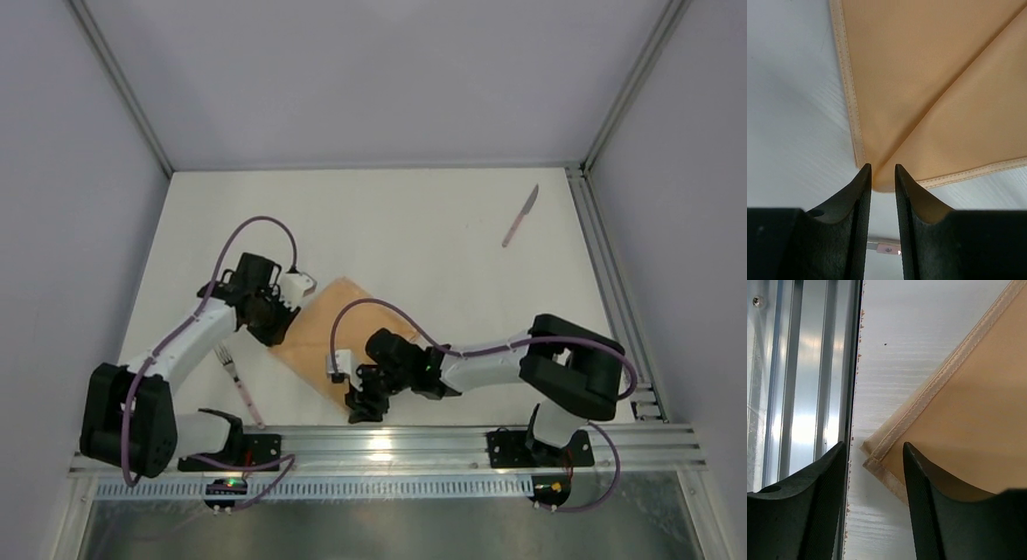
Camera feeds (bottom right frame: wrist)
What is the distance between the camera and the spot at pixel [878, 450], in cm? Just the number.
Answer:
15.7
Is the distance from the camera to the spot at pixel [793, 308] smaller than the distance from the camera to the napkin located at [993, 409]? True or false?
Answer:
False.
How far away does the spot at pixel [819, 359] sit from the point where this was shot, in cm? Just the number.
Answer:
16.9
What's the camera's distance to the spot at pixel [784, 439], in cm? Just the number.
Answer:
17.2
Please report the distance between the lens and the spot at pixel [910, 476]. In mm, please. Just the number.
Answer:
120
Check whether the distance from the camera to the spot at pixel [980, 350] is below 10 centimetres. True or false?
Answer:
False.
